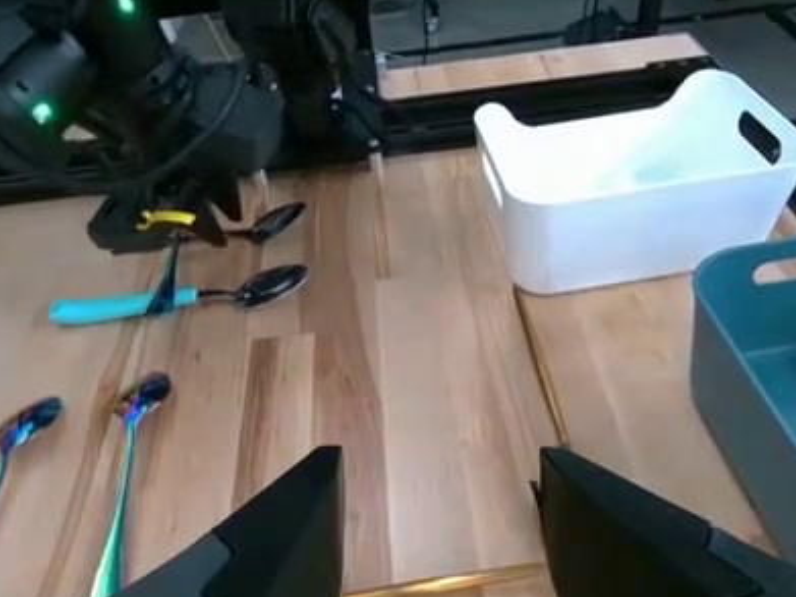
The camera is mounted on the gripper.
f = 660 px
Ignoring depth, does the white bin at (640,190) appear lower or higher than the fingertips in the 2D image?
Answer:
higher
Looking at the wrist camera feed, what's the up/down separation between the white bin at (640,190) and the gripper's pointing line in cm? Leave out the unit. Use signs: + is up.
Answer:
0.9
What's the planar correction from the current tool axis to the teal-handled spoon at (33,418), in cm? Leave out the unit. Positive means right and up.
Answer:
[-23.4, -12.7]
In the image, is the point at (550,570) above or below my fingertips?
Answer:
below
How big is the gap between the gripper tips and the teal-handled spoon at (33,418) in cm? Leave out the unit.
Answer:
38.5
